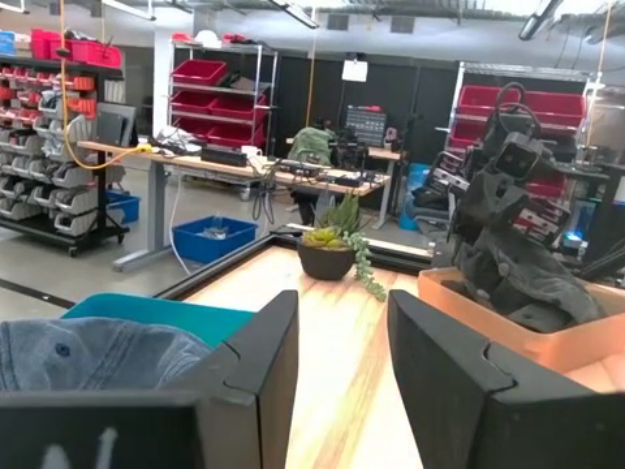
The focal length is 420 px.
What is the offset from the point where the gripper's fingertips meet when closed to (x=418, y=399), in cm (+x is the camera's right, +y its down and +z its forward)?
(1.2, 1.2, -2.7)

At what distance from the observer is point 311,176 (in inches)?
86.30

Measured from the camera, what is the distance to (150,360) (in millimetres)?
284

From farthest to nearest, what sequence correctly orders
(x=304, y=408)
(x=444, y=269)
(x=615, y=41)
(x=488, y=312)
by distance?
1. (x=615, y=41)
2. (x=444, y=269)
3. (x=488, y=312)
4. (x=304, y=408)

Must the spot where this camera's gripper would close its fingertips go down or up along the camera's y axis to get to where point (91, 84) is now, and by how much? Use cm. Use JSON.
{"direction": "up", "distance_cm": 99.6}

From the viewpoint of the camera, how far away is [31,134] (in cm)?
291.5

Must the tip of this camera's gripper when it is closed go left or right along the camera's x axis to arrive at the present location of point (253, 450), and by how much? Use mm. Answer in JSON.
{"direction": "left", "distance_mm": 17}

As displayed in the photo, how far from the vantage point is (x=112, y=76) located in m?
2.811

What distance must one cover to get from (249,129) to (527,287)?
4185 millimetres

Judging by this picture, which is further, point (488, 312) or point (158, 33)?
point (158, 33)

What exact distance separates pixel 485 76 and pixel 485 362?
4.825 meters

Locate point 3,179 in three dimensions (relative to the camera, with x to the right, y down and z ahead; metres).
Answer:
(-2.247, -0.402, 3.006)

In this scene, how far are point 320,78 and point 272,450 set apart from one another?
4.678 m

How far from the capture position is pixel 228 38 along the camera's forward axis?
4.700 meters

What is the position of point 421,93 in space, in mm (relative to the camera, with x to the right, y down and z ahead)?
(1091, -1419, 4253)

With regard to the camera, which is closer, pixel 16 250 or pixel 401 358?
pixel 401 358

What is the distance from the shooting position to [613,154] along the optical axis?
13.280 ft

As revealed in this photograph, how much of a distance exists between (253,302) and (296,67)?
4.344m

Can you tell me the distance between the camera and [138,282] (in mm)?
2647

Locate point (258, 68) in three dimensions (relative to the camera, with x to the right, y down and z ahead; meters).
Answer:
(-0.567, -1.738, 4.413)

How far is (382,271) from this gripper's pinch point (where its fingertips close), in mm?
654

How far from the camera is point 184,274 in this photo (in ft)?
9.337

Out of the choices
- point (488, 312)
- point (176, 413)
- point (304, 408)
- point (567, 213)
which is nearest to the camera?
point (176, 413)

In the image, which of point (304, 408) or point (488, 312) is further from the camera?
point (488, 312)

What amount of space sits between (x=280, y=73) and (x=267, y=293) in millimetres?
4345

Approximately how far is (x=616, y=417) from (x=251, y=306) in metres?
0.537

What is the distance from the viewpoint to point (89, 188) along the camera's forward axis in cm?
295.4
